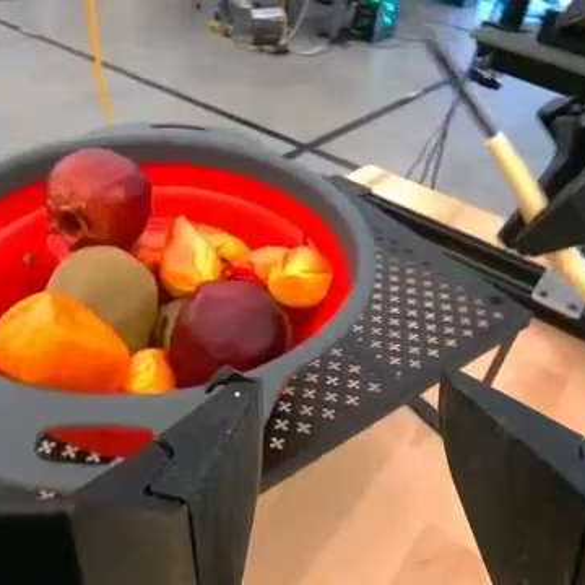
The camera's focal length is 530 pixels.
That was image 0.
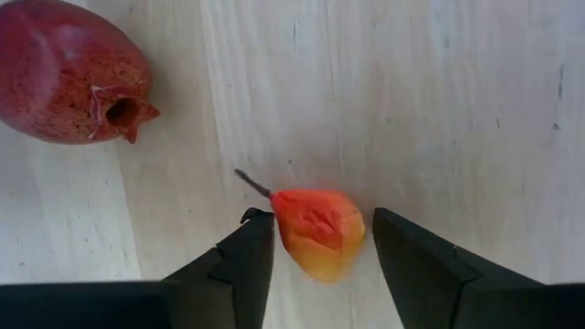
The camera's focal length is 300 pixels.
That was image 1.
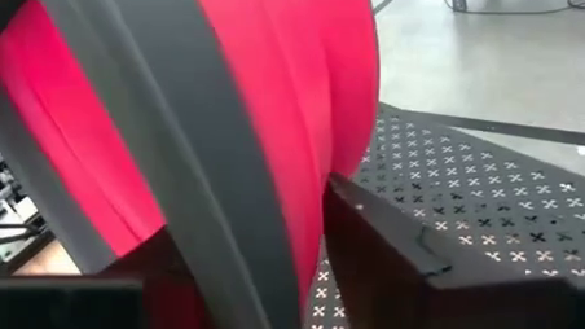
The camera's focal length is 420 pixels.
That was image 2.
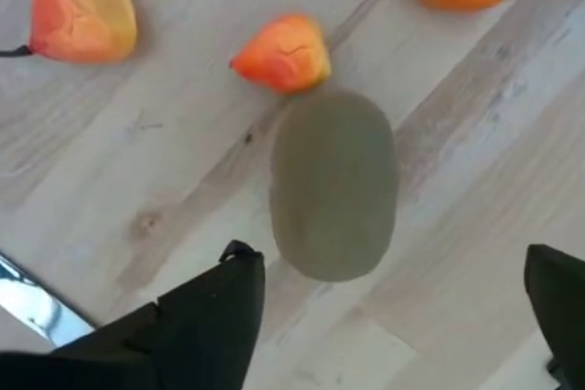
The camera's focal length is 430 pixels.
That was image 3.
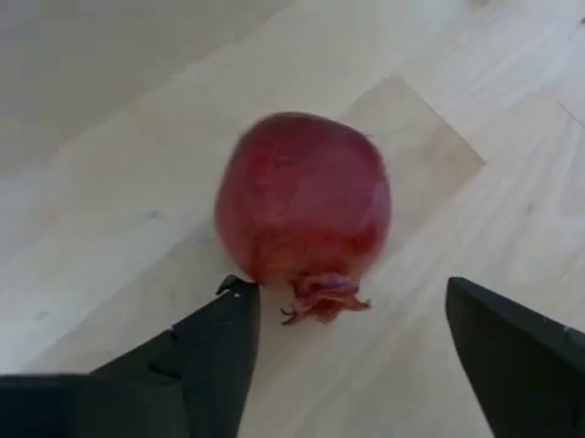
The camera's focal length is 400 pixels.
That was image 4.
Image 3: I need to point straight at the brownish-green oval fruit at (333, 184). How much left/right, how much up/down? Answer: 1.7 centimetres left / 0.6 centimetres up
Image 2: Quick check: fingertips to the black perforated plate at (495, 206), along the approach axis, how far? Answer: around 11.3 centimetres
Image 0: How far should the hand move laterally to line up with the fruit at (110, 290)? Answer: 8.6 centimetres left
